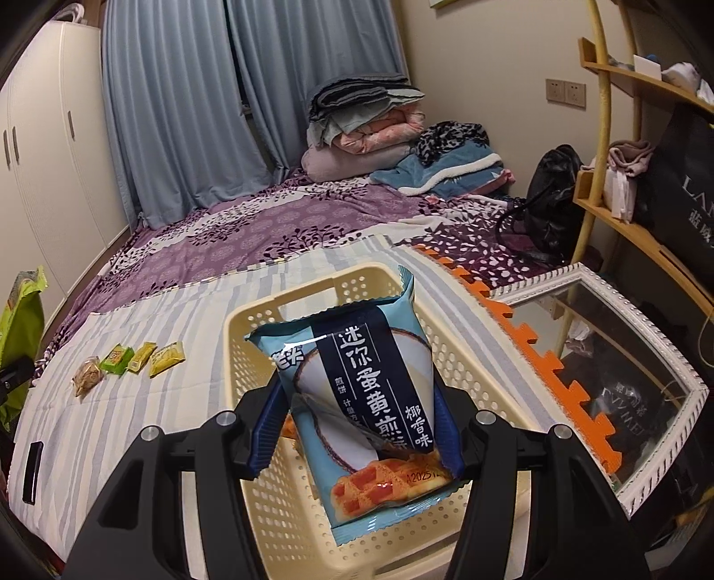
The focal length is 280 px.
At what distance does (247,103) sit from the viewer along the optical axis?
3.794 ft

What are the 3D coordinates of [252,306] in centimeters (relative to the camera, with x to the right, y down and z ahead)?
(-11.5, 1.4, 29.2)

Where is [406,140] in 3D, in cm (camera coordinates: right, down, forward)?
(24.7, -74.9, 117.8)

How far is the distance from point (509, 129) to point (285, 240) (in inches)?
38.71

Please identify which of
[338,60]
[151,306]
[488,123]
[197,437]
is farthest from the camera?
[338,60]

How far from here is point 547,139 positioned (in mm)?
678

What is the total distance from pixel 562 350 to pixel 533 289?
5.75 inches

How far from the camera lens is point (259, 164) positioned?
133.4cm

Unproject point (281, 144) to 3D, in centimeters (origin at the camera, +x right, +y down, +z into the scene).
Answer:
(-42.2, -84.6, 134.7)

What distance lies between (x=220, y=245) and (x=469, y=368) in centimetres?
99.2

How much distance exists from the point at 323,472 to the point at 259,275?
698 millimetres

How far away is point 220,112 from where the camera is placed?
1122 mm

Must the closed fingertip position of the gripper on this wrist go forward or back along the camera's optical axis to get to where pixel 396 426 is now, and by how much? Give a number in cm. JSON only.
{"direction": "back", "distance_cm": 4.7}

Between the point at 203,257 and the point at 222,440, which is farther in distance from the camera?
the point at 203,257

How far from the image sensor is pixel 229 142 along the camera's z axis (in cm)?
124.3

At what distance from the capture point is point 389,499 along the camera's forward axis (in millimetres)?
72

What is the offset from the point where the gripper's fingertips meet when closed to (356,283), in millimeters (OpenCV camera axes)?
(-1, -50, 194)

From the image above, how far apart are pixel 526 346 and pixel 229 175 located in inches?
62.97

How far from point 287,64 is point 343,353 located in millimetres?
1706

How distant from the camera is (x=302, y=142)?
4.753ft

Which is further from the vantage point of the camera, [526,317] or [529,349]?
[526,317]

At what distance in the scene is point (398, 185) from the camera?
43.52 inches

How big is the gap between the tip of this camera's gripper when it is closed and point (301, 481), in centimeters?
18.3

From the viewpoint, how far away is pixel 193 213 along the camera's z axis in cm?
136.6

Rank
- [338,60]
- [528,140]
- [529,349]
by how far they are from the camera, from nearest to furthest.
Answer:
[529,349]
[528,140]
[338,60]

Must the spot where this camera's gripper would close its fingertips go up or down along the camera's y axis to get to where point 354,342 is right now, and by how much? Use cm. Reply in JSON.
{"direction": "up", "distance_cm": 2.0}
